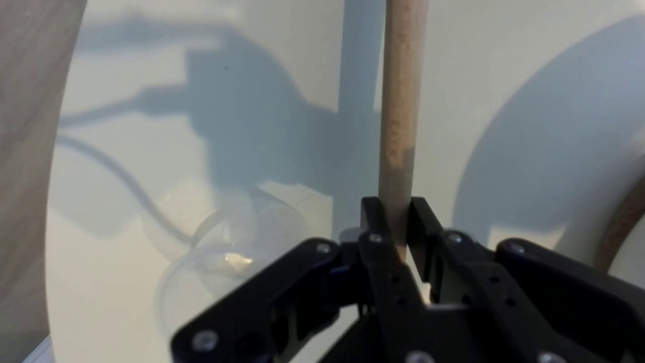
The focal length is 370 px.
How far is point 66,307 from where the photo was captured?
0.798ft

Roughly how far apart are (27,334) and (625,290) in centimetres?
164.1

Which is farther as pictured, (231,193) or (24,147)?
(24,147)

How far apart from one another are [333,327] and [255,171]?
11.3 centimetres

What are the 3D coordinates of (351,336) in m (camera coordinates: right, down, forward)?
(0.006, 0.036, 0.087)

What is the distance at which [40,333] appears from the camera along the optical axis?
1236 millimetres

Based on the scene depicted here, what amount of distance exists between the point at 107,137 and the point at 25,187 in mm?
1144

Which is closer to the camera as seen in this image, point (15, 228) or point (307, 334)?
point (307, 334)

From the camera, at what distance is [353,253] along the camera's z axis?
4.99 inches

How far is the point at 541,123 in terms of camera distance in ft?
0.609

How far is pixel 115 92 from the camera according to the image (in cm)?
19.3

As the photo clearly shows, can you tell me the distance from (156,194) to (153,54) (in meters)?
0.077

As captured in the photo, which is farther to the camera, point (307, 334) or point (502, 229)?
point (502, 229)

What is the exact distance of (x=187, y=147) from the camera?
0.201 meters

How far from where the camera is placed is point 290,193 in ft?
0.681

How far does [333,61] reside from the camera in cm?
18.0

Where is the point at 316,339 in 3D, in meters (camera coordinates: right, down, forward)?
(-0.006, 0.103, 0.241)

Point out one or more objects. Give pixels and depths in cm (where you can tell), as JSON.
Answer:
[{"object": "clear glass", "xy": [217, 282]}, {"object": "spatula", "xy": [400, 91], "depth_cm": 14.2}]
